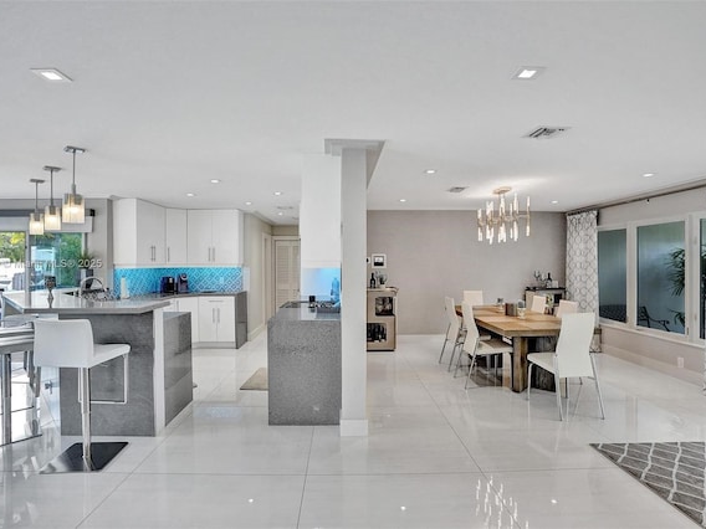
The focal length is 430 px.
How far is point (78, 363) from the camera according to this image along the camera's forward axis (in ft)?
9.60

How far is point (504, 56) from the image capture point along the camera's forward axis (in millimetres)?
2043

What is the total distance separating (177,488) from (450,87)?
2.91m

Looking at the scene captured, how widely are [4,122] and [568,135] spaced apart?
4.00m

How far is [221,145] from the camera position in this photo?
3.53 m

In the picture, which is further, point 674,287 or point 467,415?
point 674,287

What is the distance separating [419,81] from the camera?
231 centimetres

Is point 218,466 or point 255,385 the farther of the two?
point 255,385

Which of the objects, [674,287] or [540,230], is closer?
[674,287]

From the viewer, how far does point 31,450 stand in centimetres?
326

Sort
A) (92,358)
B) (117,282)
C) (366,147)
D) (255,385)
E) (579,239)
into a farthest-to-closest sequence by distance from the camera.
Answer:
(579,239) → (117,282) → (255,385) → (366,147) → (92,358)

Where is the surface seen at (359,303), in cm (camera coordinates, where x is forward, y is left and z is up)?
(361, -5, -32)

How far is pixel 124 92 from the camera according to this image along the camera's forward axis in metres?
2.39

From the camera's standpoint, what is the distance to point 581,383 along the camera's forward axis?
512cm

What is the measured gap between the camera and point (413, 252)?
8075 mm

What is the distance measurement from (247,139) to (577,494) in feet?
10.8

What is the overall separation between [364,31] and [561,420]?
3.65 m

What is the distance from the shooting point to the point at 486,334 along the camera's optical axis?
241 inches

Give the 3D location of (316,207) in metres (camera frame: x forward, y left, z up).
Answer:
(3.96, 0.34, 0.52)

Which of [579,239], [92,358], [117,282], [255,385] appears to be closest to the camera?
[92,358]

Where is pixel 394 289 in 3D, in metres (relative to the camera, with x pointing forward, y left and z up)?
(7.05, -0.67, -0.41)

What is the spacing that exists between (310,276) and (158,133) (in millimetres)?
3476

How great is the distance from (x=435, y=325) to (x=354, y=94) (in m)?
6.20
